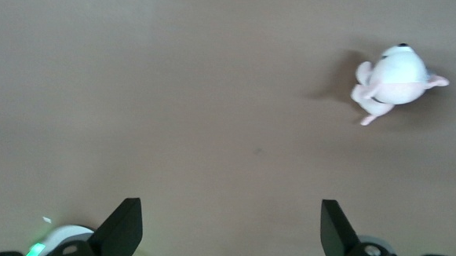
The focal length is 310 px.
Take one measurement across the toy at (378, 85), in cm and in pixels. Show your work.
Real size ≈ 15.8 cm
Edges: (353, 99), (424, 63)
Size in the image = √((424 - 353)² + (99 - 63)²) = 80 px
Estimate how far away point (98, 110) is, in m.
0.683
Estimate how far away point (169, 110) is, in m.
0.691
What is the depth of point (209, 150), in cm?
70.8
